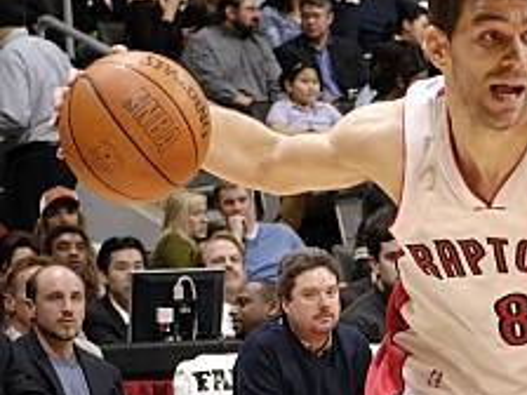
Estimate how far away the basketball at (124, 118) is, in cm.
431.2
